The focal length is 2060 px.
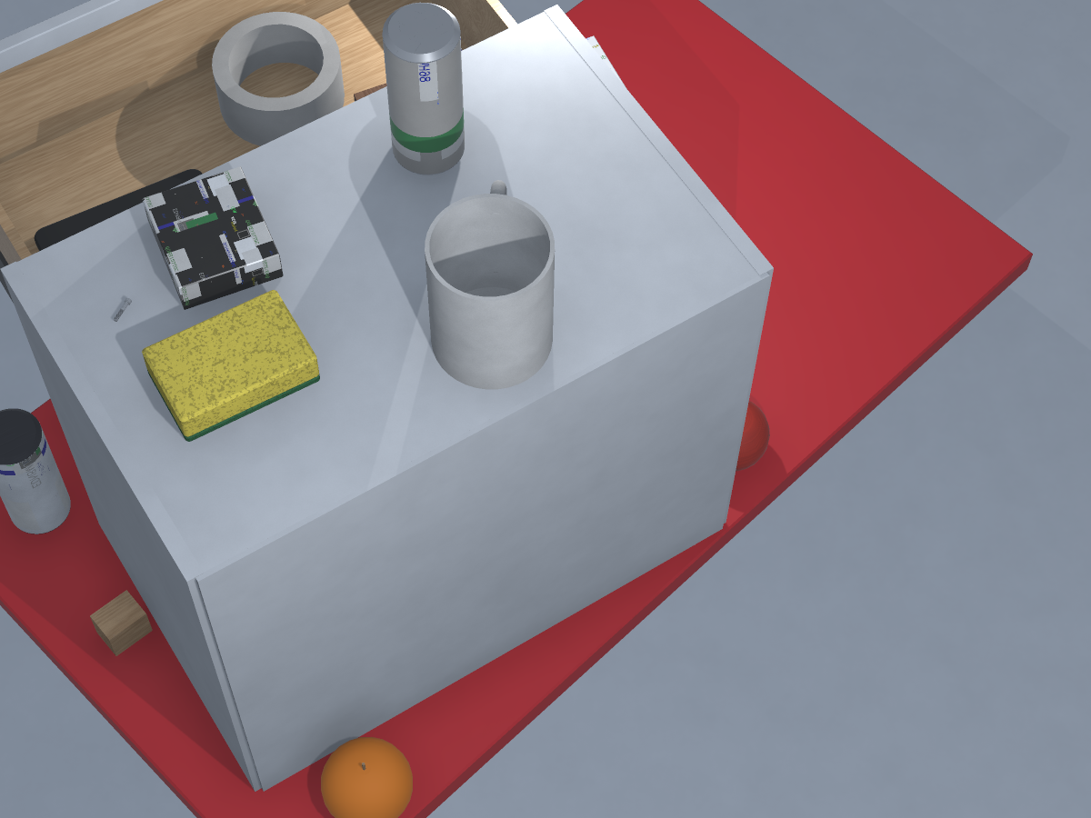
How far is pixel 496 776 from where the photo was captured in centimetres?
247.7

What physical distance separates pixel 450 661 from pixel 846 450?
113.6 centimetres

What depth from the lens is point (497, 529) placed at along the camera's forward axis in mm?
1537

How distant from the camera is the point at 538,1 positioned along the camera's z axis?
3.092 metres

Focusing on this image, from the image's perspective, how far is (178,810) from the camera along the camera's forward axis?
2452 mm

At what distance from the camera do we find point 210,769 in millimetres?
1688

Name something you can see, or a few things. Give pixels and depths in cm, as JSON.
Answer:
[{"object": "sponge", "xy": [231, 364], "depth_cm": 138.5}, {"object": "mug", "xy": [490, 264], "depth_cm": 142.6}]

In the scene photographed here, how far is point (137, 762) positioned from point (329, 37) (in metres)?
1.135

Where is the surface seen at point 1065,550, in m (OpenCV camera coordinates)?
(0.664, 0.181, 2.637)

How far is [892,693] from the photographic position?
8.321 ft

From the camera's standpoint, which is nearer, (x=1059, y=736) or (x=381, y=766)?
(x=381, y=766)

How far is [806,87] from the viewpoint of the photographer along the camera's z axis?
2053mm

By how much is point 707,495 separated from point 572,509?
0.179 m

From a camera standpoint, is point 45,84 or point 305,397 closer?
point 305,397

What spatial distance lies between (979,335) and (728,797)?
753 mm

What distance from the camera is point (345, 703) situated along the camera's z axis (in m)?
1.632

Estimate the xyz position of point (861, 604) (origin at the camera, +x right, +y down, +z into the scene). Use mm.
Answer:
(398, 247, 2596)

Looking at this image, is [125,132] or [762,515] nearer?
[125,132]
